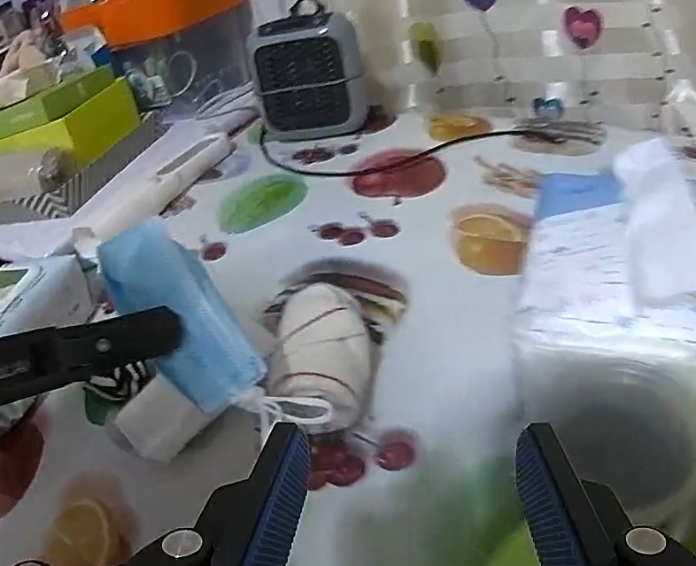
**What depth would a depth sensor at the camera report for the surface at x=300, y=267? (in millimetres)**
387 millimetres.

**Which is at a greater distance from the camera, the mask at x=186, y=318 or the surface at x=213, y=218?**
The surface at x=213, y=218.

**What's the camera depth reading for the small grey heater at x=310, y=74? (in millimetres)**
524 millimetres.

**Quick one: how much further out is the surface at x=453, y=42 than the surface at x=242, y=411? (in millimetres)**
305 millimetres.

